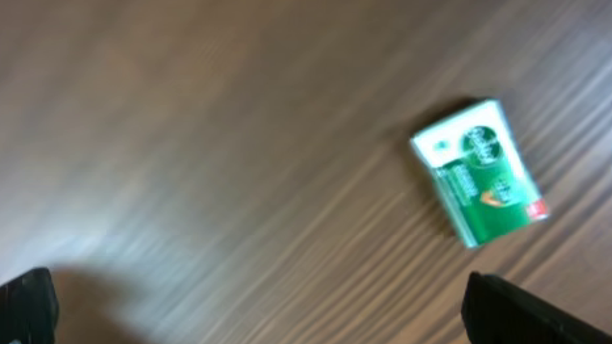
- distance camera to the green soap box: 0.279 m
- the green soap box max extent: 0.085 m
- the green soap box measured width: 0.055 m
